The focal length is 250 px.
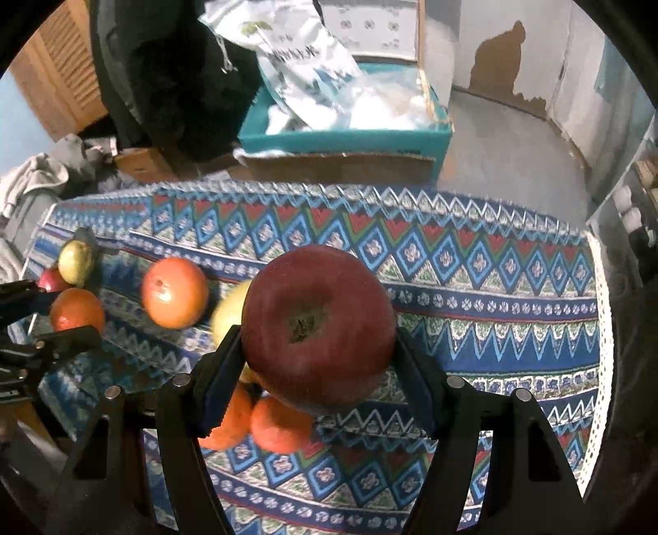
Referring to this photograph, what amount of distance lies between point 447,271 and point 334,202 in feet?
0.41

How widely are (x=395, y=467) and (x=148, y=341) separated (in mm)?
264

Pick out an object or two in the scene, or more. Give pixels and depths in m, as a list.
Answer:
- large dark red apple (318,325): 0.088 m

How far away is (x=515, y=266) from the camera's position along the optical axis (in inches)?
7.85

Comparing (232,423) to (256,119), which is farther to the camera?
(256,119)

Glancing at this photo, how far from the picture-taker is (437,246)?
222mm

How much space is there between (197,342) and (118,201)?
0.31m

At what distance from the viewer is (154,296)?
18.5cm

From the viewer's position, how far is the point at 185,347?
0.711 feet

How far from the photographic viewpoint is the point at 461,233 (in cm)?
21.9

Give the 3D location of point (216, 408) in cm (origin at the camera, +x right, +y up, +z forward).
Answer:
(-3.5, -4.8, 7.1)

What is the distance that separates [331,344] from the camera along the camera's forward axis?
8.5 cm

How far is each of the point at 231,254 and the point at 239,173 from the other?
47.3 centimetres

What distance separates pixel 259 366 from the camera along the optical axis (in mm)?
91

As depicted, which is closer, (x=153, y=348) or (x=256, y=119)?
(x=153, y=348)

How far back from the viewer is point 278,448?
0.14 meters

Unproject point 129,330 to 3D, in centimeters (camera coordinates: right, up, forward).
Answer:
(-20.8, -7.0, 21.6)

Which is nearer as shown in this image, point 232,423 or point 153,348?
point 232,423
